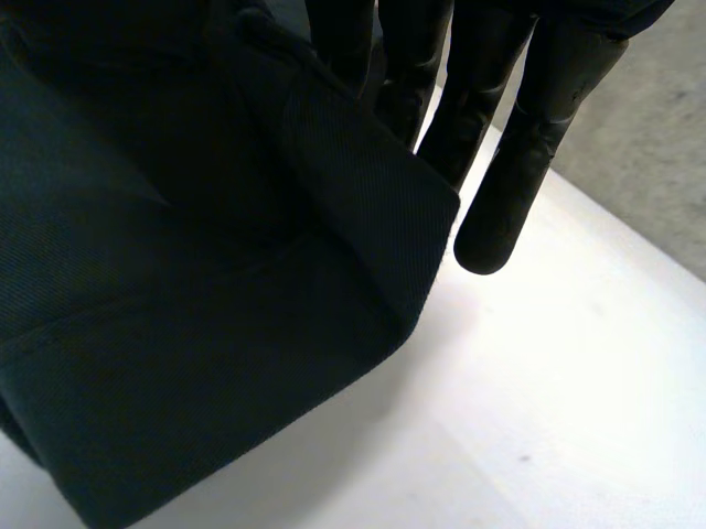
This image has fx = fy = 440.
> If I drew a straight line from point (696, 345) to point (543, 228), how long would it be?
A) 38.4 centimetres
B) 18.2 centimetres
B
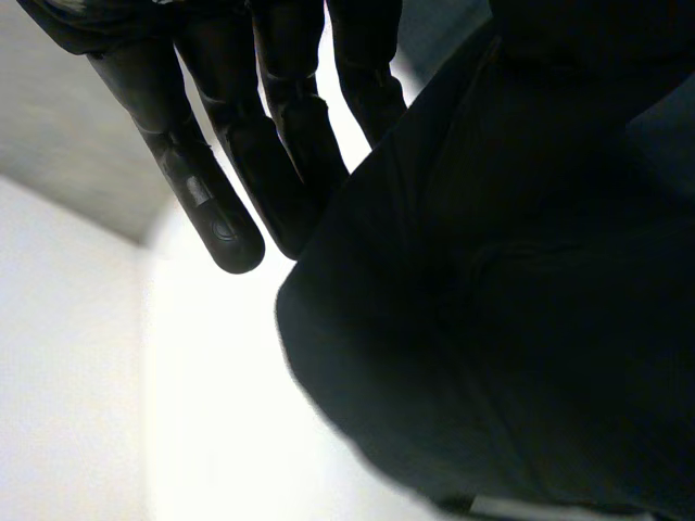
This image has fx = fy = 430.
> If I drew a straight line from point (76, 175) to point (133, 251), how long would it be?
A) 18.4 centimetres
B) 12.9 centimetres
B
